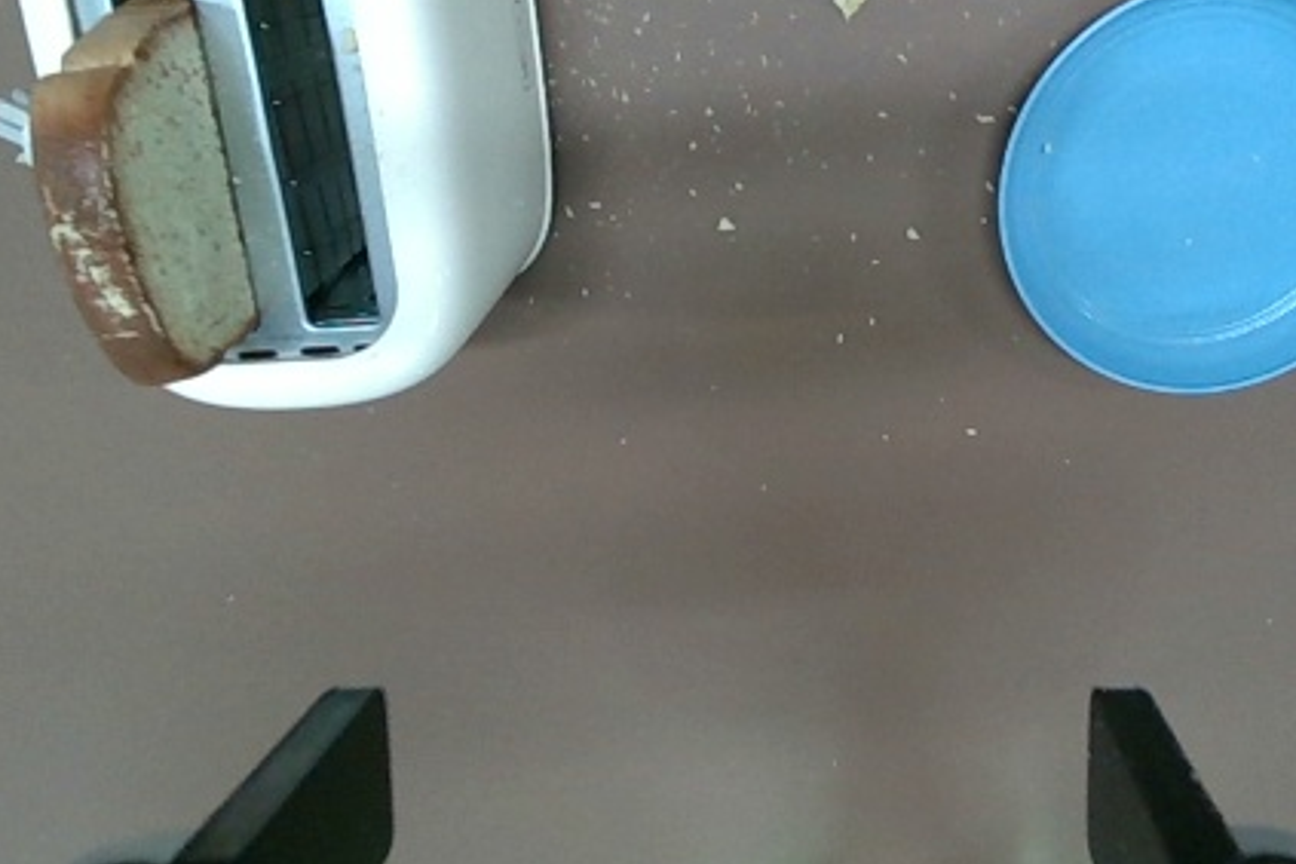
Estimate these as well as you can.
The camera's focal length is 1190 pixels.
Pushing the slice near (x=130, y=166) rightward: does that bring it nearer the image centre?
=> Yes
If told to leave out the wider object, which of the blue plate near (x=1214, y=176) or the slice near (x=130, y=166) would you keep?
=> The slice
